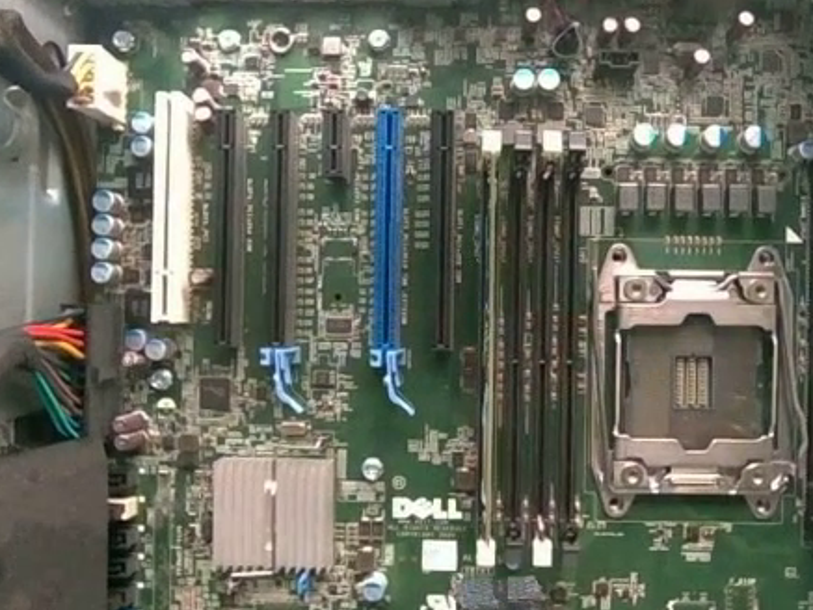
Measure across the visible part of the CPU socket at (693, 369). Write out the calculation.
Physical size: about 8.4 cm
Opposite edges: (693, 270), (693, 493)
Apparent size = 493 - 270 = 223 px
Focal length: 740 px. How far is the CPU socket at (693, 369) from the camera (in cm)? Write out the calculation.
Depth = focal length * physical size / apparent size = 740 * 8.4 / 223 = 27.9 cm
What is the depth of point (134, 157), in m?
0.283
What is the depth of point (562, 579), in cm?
28.0
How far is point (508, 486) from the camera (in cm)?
27.7
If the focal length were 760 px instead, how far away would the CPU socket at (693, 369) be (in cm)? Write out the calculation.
Depth = focal length * physical size / apparent size = 760 * 8.4 / 223 = 28.6 cm
